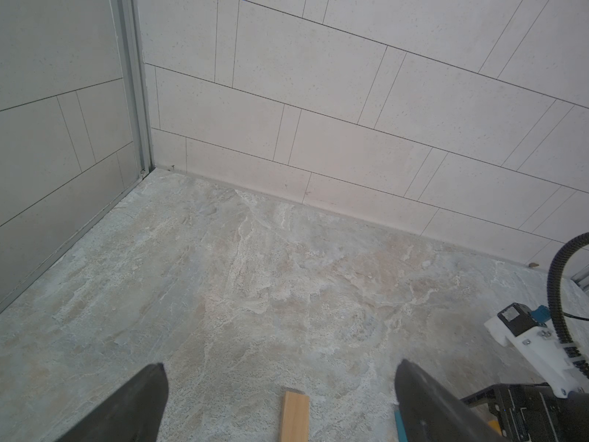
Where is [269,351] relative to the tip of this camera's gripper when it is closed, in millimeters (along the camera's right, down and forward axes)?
(-28, 104, 219)

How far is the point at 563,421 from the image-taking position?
0.802 feet

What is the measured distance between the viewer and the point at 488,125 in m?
0.51

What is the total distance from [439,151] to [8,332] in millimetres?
733

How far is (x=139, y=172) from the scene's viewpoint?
55.5 cm

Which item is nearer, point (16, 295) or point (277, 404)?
point (277, 404)

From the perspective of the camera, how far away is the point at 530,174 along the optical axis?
56.0 centimetres

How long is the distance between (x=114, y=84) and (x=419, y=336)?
2.201ft

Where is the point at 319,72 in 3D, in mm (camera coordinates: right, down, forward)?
(44, -256, 470)

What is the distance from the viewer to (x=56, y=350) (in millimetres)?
253

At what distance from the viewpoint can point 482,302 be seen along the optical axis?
0.51m

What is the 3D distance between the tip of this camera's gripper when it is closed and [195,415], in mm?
225

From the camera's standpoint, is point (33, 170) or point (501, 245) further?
point (501, 245)

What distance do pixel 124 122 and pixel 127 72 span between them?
86 mm

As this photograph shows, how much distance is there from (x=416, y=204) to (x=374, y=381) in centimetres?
42.1

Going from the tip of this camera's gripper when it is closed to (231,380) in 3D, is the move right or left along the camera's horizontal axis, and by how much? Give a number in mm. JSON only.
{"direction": "left", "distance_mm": 69}

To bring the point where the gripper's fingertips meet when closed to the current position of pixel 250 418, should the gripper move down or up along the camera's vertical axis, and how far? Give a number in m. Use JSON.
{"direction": "down", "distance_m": 0.145}

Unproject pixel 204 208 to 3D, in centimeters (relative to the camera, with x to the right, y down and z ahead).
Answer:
(-18.1, -2.2, 48.3)

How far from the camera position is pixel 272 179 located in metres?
0.59

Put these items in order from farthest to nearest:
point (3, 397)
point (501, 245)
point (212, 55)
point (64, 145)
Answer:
point (501, 245), point (212, 55), point (64, 145), point (3, 397)

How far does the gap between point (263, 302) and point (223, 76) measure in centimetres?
40.3

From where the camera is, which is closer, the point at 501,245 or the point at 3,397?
the point at 3,397

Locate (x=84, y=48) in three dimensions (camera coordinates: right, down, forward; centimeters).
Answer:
(-32.2, -24.6, 37.4)

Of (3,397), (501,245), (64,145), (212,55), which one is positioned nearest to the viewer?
(3,397)

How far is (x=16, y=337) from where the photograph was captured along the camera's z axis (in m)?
0.25

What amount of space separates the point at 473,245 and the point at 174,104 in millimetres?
791

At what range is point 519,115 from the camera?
0.50 m
